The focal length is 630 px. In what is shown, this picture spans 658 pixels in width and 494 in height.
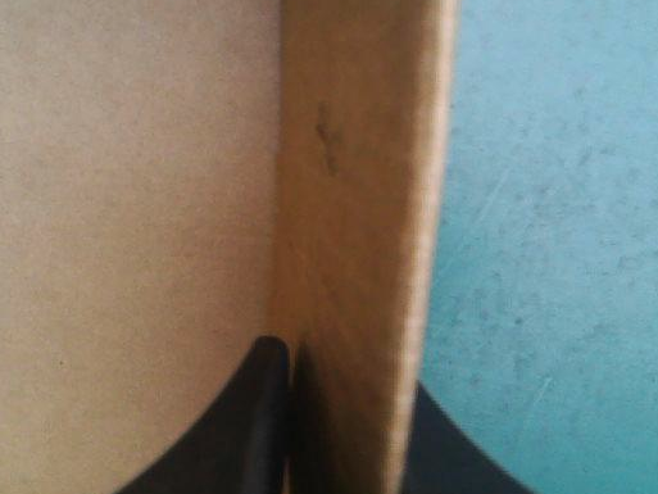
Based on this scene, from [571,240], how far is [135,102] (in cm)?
11.8

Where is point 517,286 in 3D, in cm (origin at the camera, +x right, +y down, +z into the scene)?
(5.1, 1.1, 17.3)

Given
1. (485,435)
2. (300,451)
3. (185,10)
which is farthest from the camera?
(485,435)

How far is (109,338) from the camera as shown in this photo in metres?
0.169

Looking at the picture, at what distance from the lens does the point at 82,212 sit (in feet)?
0.528

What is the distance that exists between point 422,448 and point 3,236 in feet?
0.416

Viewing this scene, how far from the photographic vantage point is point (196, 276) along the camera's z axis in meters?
0.165

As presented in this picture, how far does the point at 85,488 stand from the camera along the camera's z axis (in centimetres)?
17.9

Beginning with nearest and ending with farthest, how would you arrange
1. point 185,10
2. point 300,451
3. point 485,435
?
1. point 300,451
2. point 185,10
3. point 485,435

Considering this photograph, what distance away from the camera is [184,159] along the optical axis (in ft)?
0.518

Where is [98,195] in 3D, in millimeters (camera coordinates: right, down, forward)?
(-59, -13, 160)

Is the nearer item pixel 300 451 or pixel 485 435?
pixel 300 451

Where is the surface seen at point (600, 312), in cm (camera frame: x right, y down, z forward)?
(7.3, 1.7, 17.5)

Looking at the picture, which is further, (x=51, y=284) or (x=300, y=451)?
(x=51, y=284)

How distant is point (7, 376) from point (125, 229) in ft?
0.173

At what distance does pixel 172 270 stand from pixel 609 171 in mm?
116

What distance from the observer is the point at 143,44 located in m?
0.152

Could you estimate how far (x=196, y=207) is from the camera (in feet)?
0.527

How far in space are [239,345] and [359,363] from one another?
0.288ft

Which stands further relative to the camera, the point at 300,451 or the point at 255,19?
the point at 255,19

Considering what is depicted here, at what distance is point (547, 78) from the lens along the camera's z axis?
0.161 metres

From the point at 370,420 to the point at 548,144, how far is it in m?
0.108

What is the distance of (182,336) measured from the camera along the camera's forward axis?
16.9 cm
